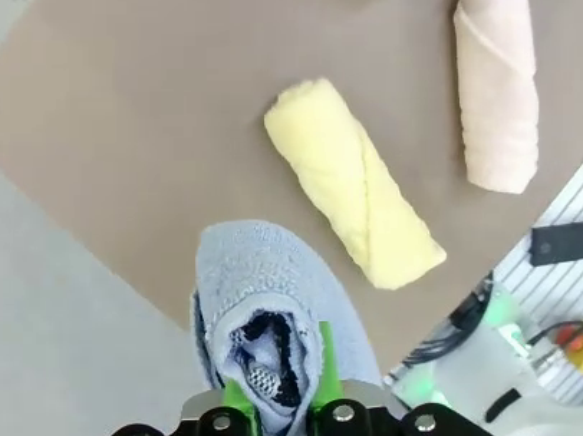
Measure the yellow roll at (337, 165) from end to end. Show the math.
Real size ≈ 22.8 cm
Opposite edges: (288, 90), (413, 280)
Size in the image = √((413 − 288)² + (280 − 90)²) = 227 px
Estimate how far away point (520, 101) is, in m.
0.465
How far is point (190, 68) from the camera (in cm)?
52.7
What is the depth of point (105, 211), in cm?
54.6
